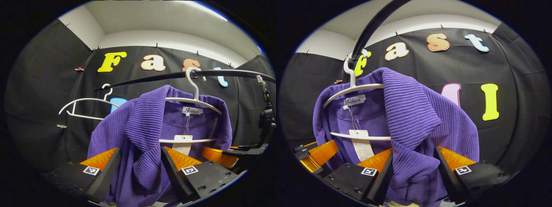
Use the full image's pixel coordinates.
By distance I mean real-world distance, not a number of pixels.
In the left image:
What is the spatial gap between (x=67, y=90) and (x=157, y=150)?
1.044 metres

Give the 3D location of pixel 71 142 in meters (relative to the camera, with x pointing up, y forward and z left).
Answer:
(-0.475, 0.730, 0.727)

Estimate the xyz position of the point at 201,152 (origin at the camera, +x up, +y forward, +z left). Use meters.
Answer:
(-0.125, 0.143, -0.143)

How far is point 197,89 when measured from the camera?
16.2 cm

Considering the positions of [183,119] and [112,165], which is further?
[183,119]

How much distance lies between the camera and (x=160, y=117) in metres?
0.126

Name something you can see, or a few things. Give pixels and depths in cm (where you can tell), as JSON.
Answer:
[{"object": "white hanger", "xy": [194, 99]}, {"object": "black rail", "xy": [144, 81], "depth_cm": 27.3}]

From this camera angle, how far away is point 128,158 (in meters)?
0.121

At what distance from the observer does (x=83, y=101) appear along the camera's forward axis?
0.814 metres

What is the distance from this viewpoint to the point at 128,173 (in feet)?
0.349

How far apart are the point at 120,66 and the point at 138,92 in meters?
0.361

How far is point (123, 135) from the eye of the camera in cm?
14.3

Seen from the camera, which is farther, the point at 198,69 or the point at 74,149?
the point at 74,149

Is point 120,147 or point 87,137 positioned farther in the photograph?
point 87,137

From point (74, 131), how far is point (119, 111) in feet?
3.082

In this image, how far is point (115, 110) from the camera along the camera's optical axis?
0.159 metres

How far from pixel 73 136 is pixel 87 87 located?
617 millimetres

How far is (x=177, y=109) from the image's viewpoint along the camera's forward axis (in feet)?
0.531
